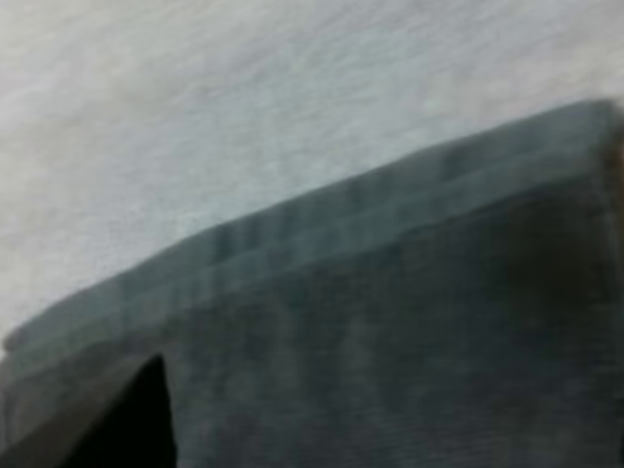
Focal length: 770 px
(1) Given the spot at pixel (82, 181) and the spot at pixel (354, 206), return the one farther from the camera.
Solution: the spot at pixel (82, 181)
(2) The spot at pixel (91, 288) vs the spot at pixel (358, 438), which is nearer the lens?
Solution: the spot at pixel (358, 438)
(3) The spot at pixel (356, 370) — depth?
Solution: about 26.4 cm
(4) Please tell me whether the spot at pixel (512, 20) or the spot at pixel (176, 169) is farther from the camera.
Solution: the spot at pixel (176, 169)
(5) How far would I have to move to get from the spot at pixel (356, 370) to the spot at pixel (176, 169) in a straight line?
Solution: about 12.5 cm
